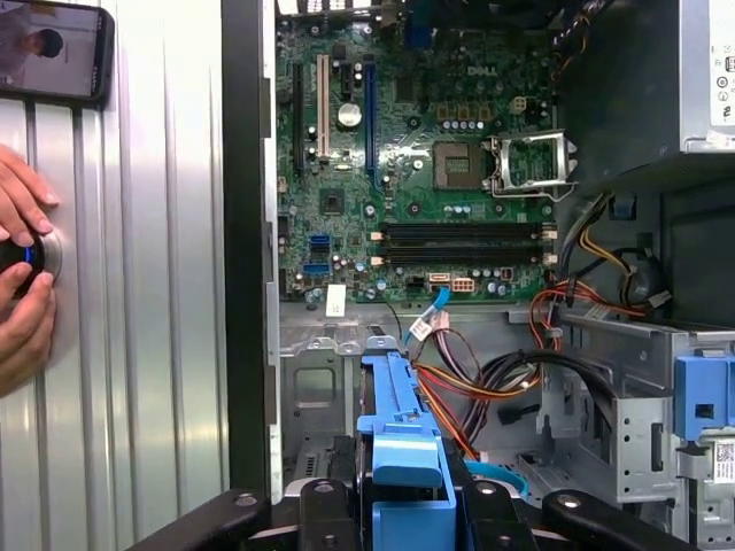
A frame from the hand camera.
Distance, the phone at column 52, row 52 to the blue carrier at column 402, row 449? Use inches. 17.9 inches
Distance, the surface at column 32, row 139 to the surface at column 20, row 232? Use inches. 3.7 inches
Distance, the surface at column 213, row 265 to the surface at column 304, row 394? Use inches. 5.6 inches
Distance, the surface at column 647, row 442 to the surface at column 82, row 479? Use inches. 17.6 inches
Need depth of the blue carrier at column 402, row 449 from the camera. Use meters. Roughly 0.114 meters from the viewpoint.
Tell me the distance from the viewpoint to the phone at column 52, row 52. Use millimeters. I'd say 383 millimeters.
